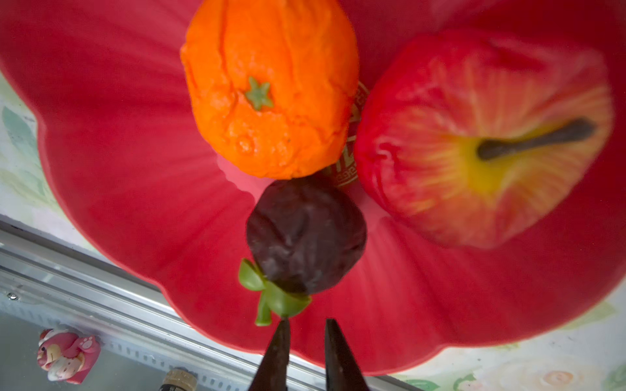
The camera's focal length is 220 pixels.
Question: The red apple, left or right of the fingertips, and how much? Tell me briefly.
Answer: Close to 47 millimetres right.

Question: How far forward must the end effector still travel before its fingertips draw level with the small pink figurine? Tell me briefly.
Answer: Approximately 86 millimetres.

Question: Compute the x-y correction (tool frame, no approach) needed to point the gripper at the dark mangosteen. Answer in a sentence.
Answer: It needs 1 millimetre right and 37 millimetres up.

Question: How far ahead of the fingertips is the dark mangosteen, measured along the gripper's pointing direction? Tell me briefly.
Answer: Around 15 millimetres forward.

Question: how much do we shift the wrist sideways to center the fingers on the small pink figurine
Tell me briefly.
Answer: Roughly 261 millimetres left for the small pink figurine.

